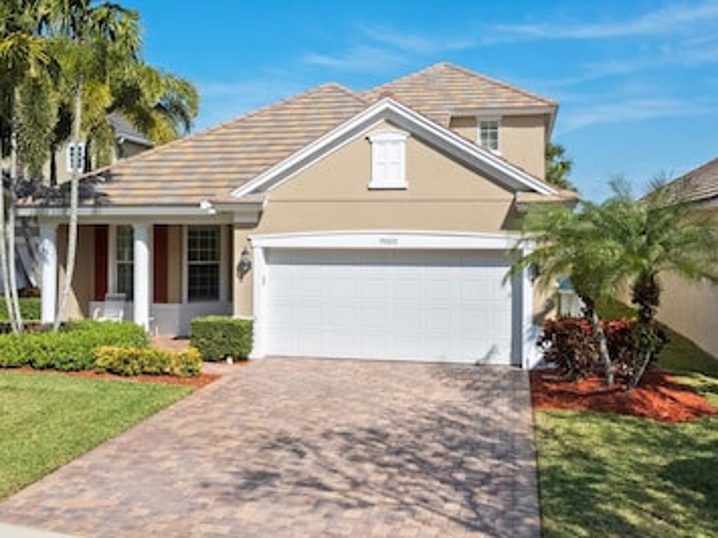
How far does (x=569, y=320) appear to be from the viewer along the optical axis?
1440cm

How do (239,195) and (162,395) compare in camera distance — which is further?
(239,195)

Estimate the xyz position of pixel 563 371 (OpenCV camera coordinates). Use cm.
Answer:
(365, 182, 1422)

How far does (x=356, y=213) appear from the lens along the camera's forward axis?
16.0 meters

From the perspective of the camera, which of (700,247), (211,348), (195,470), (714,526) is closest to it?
(714,526)

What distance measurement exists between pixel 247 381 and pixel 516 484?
6.53 meters

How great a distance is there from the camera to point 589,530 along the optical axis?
741 cm

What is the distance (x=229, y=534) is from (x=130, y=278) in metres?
13.2

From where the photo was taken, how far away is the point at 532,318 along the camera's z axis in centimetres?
1537

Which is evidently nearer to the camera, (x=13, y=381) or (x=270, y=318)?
(x=13, y=381)

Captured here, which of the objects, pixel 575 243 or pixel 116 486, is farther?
pixel 575 243

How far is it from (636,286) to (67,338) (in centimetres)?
1058

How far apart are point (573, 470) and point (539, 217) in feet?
16.6

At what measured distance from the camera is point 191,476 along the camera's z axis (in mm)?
8802

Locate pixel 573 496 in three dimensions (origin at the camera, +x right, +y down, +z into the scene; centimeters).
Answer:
(224, 239, 840)

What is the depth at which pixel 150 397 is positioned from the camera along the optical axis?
41.3ft

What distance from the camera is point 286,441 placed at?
10304 mm

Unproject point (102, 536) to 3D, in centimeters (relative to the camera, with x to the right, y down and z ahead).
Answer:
(-237, 246, 701)

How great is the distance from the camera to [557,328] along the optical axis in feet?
46.8

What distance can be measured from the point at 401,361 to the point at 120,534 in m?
9.59

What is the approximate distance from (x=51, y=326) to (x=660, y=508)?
13455mm

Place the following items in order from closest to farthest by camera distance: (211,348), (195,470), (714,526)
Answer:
1. (714,526)
2. (195,470)
3. (211,348)

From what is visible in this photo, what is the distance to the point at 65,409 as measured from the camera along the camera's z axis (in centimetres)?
1162
